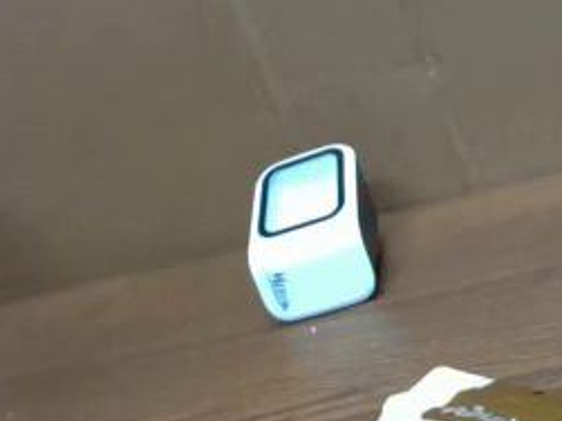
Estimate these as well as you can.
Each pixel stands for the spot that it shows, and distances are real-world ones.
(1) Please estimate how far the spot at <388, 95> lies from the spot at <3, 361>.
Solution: 0.454m
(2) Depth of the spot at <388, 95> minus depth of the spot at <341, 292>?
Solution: 0.091m
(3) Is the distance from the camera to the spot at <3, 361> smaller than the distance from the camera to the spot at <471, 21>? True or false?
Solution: False
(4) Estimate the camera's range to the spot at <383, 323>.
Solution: 0.498m
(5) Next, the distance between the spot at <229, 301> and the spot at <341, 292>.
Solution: 0.142m
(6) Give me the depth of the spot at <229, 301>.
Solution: 0.643m
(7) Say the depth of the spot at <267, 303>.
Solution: 0.552m
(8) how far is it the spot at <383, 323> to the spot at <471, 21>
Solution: 0.253m
